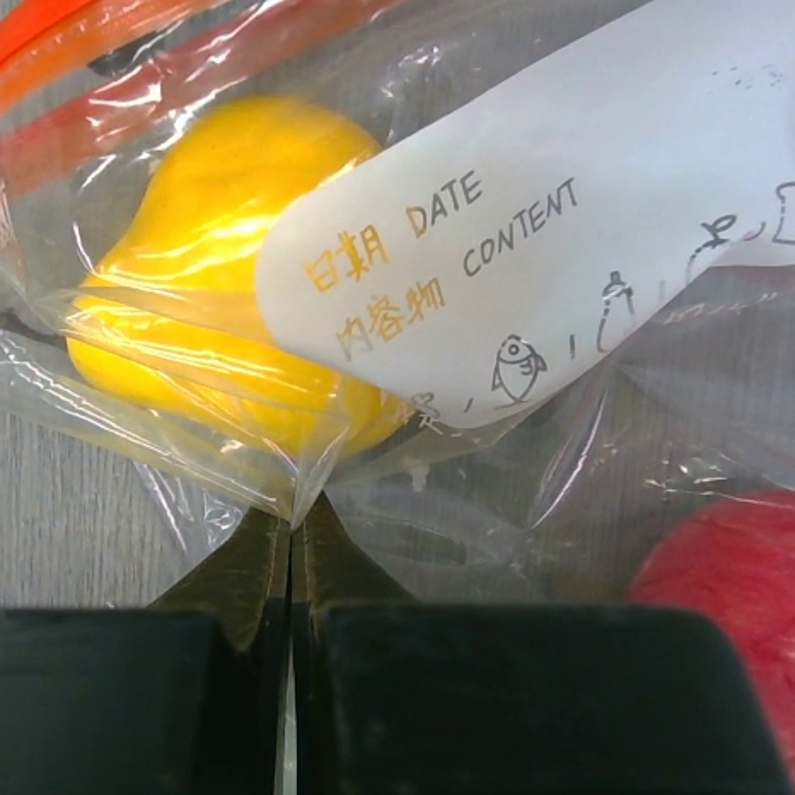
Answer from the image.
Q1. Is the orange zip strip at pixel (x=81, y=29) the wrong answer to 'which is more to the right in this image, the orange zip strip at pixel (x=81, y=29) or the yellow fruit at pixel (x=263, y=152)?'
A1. yes

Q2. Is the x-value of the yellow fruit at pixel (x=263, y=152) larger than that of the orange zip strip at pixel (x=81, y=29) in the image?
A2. yes

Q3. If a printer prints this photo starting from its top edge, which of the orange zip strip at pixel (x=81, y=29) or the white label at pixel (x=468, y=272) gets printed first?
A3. the orange zip strip

